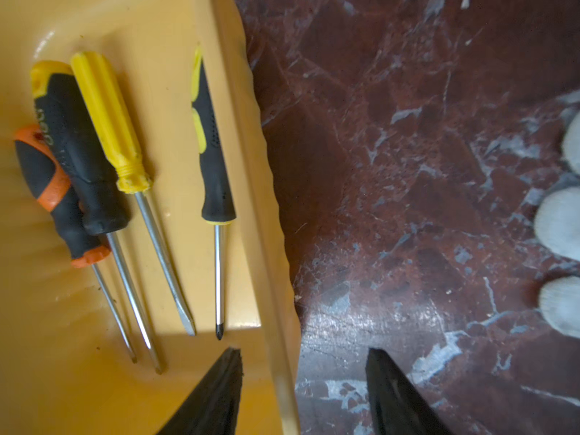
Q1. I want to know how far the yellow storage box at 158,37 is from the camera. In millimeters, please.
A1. It's roughly 140 millimeters from the lens.

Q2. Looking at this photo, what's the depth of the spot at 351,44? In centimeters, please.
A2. Its depth is about 11.9 centimeters.

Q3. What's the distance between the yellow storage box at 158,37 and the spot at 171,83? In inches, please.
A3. Close to 0.9 inches.

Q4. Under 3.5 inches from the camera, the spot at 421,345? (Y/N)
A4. N

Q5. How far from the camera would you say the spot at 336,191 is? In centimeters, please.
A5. That's 13.3 centimeters.

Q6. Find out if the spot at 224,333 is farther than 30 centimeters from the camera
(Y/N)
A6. N

